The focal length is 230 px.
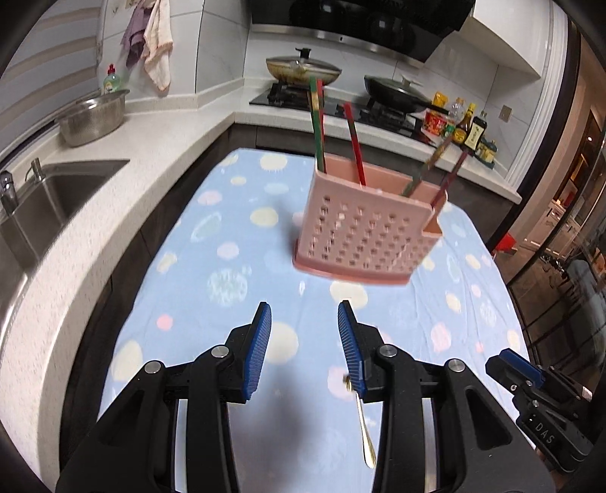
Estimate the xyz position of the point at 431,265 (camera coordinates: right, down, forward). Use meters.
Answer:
(0.233, 0.036, 0.377)

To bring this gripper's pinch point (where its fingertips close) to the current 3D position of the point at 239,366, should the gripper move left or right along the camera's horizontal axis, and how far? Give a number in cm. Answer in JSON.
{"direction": "left", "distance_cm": 2.3}

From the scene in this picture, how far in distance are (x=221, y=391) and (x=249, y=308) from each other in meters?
0.21

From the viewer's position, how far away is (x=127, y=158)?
350 millimetres

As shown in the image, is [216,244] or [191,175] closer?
[216,244]

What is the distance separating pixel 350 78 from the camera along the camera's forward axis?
98.3 cm

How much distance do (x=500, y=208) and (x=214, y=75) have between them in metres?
1.39

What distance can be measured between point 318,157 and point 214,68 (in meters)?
0.77

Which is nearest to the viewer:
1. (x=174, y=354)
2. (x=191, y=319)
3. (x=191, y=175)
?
(x=174, y=354)

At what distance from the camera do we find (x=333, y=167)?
27.0 centimetres

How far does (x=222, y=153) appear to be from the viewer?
63.2 centimetres

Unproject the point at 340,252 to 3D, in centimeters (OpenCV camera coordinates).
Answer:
(4.7, 0.8, 29.5)

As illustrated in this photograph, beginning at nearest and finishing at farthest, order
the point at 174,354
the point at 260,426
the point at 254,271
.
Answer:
1. the point at 260,426
2. the point at 174,354
3. the point at 254,271

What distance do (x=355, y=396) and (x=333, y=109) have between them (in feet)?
3.02

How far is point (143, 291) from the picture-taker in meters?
0.24

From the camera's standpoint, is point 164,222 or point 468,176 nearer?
point 164,222

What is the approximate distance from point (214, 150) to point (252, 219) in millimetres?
325

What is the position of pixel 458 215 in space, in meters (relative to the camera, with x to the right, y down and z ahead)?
(0.423, -0.084, 0.534)

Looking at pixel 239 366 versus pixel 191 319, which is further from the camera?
pixel 191 319

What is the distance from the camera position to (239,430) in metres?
0.17

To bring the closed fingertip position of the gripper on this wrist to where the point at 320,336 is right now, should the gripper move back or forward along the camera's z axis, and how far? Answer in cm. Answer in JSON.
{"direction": "forward", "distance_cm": 12.8}

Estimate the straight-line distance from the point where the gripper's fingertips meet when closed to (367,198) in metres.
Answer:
0.14

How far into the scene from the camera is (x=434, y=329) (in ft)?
0.94

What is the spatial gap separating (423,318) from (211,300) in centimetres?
29.1

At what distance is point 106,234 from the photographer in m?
0.22

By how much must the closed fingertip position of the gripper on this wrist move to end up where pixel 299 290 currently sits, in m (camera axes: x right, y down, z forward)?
(-0.005, 0.022, 0.166)

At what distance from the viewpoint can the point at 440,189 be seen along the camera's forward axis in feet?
0.91
